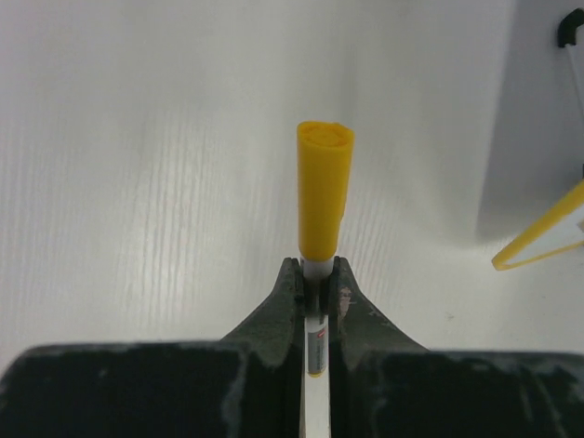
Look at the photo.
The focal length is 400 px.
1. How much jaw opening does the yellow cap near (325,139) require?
I'd estimate 1.1 cm.
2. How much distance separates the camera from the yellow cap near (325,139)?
Looks like 8.6 cm.
